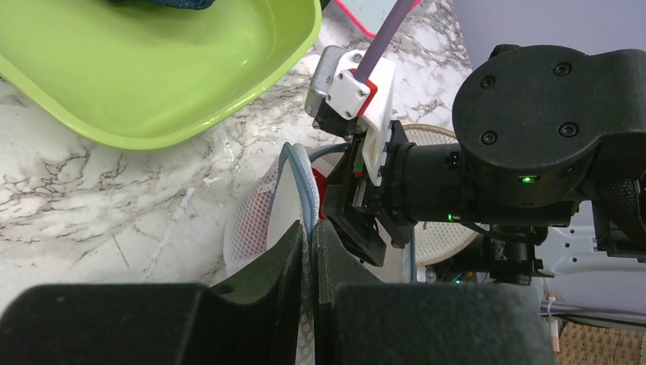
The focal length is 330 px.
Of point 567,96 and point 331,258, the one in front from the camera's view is point 331,258.
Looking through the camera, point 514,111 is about 5.2 inches away.
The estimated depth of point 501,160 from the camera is 5.1 inches.
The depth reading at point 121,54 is 11.5 inches.
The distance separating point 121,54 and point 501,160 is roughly 12.6 inches.
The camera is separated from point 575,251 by 15.5 inches.
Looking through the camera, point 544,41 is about 24.8 inches away.
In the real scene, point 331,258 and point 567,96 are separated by 4.3 inches, point to point.
